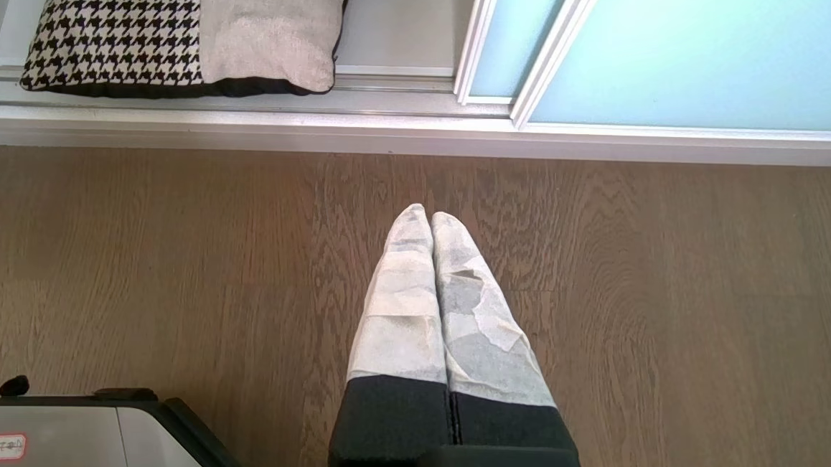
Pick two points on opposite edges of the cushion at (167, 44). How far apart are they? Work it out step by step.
Physical span ≈ 42.7 cm
Edge pixels: (29, 44), (338, 44)
Span in the image = 338 − 29 = 309 px
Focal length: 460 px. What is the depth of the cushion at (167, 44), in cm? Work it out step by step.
Depth = focal length × physical span / span in the image = 460 × 42.7 / 309 = 63.6 cm
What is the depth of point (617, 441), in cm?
69.5
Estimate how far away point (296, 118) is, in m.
0.730
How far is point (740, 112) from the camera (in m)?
0.673
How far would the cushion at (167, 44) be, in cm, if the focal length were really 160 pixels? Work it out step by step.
Depth = focal length × physical span / span in the image = 160 × 42.7 / 309 = 22.1 cm
